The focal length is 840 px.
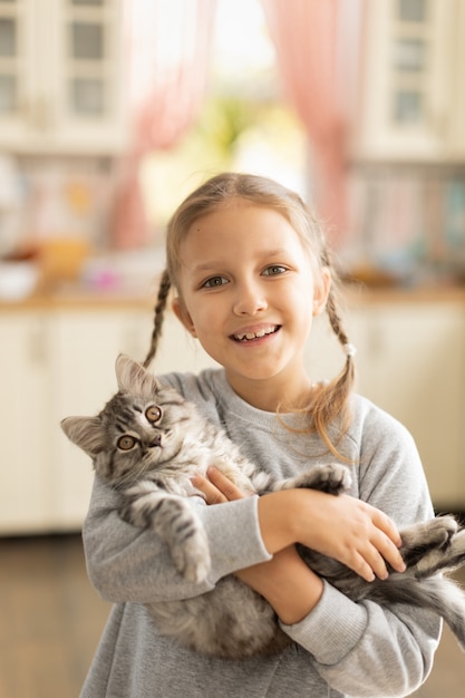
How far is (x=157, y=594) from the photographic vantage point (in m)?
0.98

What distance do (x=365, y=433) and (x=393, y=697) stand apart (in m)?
0.34

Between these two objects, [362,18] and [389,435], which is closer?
[389,435]

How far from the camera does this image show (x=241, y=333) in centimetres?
113

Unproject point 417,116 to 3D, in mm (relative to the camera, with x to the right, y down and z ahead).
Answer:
(865, -1087, 3920)

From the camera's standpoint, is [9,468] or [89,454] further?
[9,468]

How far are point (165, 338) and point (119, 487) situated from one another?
1898mm

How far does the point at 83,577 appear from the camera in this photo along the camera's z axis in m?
3.21

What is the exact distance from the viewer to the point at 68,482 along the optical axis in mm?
3416

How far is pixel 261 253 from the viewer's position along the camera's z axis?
1.13 m

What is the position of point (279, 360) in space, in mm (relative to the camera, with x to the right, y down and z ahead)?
(64, 16, 1140)

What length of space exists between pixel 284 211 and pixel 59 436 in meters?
2.39

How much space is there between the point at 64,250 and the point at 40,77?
30.3 inches

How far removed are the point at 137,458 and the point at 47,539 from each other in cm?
266

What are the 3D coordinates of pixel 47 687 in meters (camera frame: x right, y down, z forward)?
(-0.55, 1.01, 2.49)

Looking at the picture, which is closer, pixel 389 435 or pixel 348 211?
pixel 389 435

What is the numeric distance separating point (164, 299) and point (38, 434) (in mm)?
2212

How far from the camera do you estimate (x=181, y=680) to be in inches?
43.3

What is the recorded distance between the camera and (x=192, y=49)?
3971 millimetres

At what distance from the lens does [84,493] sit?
343 cm

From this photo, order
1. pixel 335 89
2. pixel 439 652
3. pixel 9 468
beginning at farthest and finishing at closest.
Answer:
pixel 335 89
pixel 9 468
pixel 439 652

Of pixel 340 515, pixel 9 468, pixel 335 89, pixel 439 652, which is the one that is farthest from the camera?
pixel 335 89

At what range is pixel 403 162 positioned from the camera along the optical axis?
4.26 m
